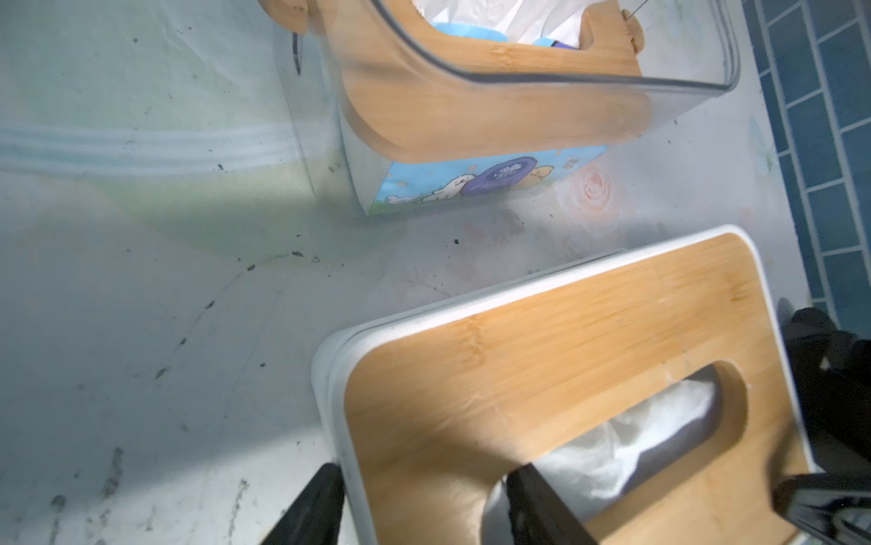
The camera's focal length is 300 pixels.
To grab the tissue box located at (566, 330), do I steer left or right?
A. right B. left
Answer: A
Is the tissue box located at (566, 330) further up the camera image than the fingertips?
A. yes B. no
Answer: A
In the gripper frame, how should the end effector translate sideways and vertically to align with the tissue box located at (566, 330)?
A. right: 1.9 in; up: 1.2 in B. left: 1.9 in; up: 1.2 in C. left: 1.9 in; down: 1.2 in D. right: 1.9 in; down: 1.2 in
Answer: A
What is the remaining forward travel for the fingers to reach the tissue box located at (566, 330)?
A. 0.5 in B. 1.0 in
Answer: B
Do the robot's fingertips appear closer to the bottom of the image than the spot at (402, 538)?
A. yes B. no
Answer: B
